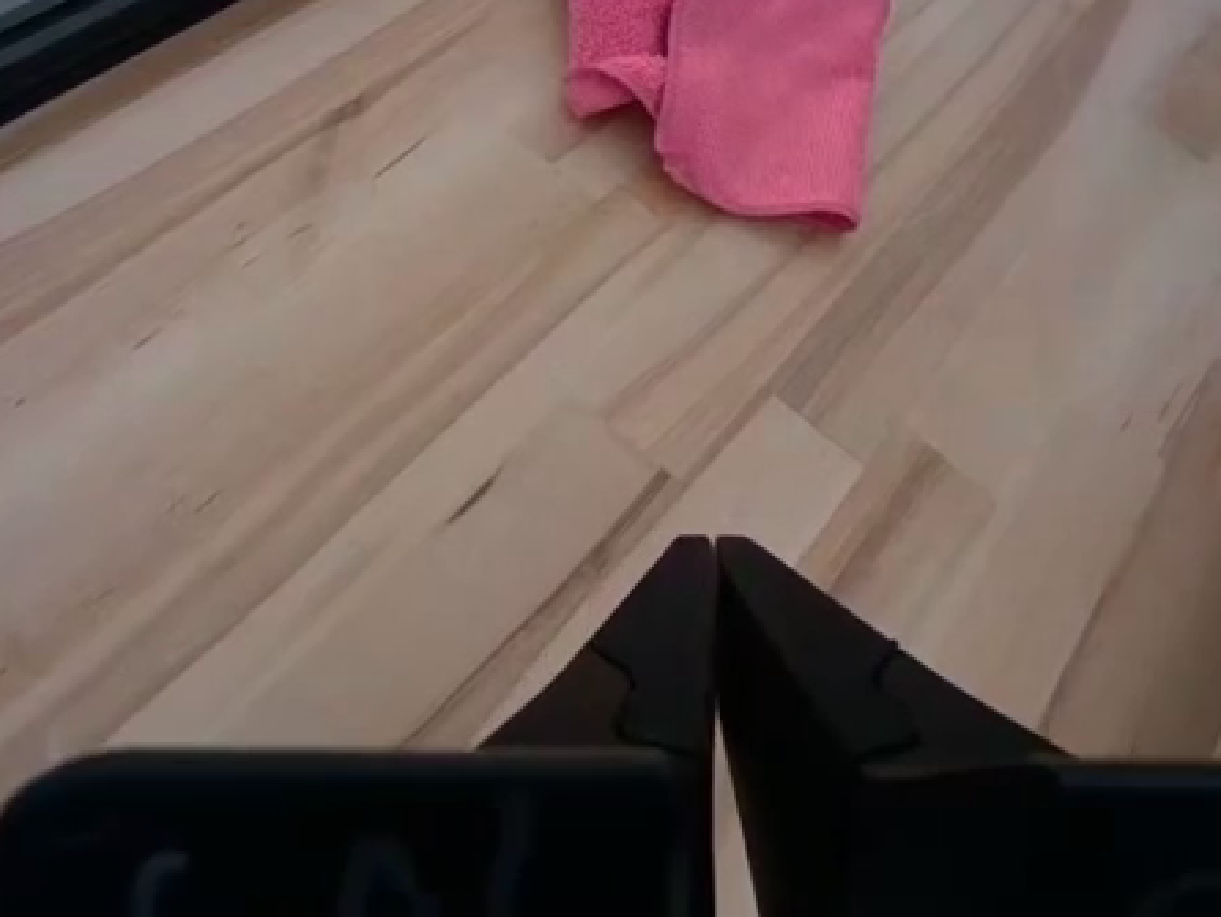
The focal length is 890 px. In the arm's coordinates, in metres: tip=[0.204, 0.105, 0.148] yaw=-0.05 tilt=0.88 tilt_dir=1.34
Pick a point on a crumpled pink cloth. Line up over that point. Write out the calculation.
Crumpled pink cloth: pixel (729, 56)
Where the gripper would land: (552, 777)
Gap right in the picture ≈ 0.052 m
Gap up in the picture ≈ 0.265 m
Picture right, in the arm's axes = (cos(yaw), sin(yaw)) = (cos(-0.05), sin(-0.05)) = (0.999, -0.050)
Picture up, in the arm's axes = (-sin(yaw), cos(yaw)) = (0.050, 0.999)
Move = gap right × picture right + gap up × picture up = 0.052 × (0.999, -0.050) + 0.265 × (0.050, 0.999) = (0.065, 0.262) m
New position = tip + move = (0.204, 0.105) + (0.065, 0.262) = (0.269, 0.367) m
Distance to move = √(0.065² + 0.262²) = 0.270 m
Lined up already (within 0.02 m)? 0.270 ≥ 0.02, so no
